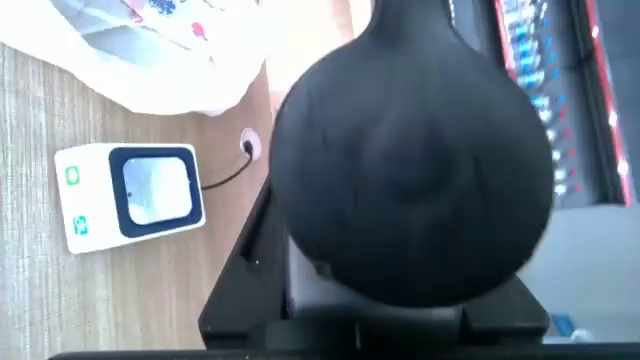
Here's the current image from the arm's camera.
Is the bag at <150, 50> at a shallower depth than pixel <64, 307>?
No
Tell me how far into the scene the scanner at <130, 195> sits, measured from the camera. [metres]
0.300 metres
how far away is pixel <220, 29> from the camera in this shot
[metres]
0.443 metres
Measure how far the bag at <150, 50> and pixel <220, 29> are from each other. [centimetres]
9.7 centimetres
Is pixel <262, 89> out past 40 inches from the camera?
No
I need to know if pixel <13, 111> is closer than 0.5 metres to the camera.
Yes
